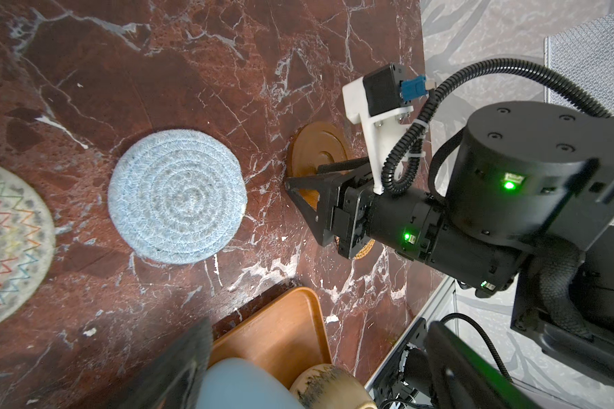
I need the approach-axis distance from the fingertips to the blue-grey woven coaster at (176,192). 0.117 m in the pointing direction.
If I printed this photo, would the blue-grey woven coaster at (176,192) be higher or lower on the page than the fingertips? The blue-grey woven coaster at (176,192) is higher in the photo.
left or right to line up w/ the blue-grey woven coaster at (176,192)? Left!
